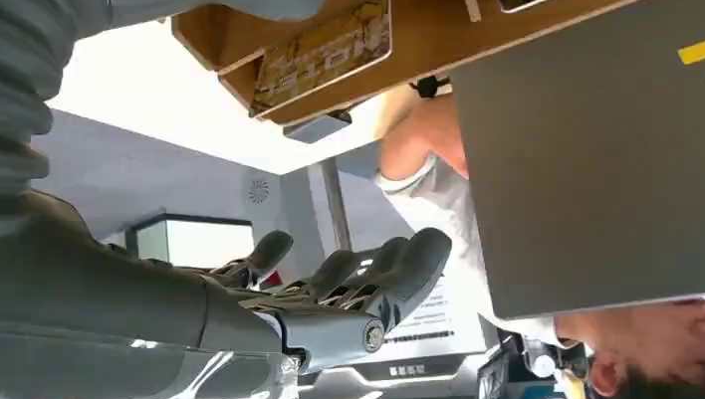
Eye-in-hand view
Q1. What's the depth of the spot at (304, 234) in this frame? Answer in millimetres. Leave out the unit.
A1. 1525

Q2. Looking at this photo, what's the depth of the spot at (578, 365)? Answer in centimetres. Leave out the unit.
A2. 170.2

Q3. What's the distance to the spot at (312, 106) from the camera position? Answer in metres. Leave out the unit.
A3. 0.182

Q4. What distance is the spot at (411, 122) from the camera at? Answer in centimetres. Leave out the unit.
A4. 51.7

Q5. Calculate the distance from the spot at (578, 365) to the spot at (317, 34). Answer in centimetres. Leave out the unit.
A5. 192.1

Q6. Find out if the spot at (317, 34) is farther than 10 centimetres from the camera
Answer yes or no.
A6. Yes.

